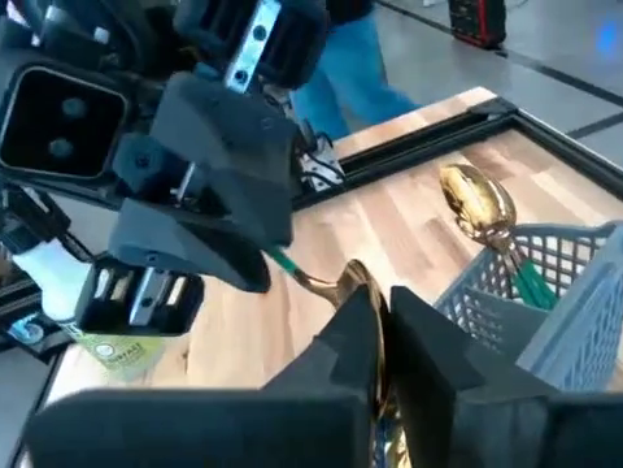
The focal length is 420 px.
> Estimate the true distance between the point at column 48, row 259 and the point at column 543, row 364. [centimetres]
43.3 cm
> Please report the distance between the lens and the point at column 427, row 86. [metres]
Somewhere near 2.624 m.
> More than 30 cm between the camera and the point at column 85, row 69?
No.
